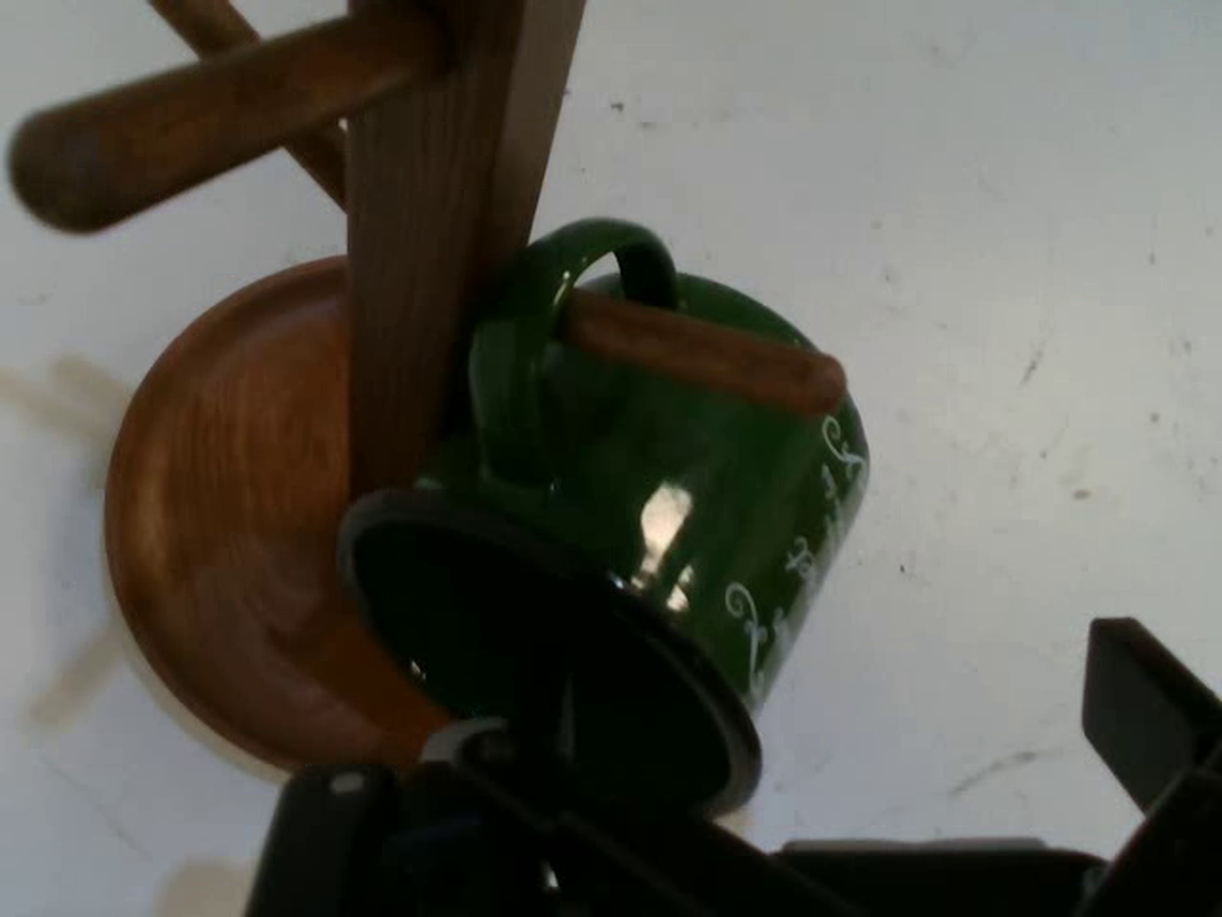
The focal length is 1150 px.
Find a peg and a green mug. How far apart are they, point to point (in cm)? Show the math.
Peg: at (697, 356), depth ~ 17.0 cm
Green mug: at (650, 497), depth ~ 19.3 cm
Gap across the image ~ 2.3 cm
Depth gap = 19.3 - 17.0 = 2.3 cm
Straight-line distance = sqrt(gap across the image**2 + depth gap**2) = sqrt(2.3**2 + 2.3**2) = 3.3 cm
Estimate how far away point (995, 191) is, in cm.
41.8
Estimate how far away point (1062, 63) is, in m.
0.450
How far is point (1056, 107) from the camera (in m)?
0.440
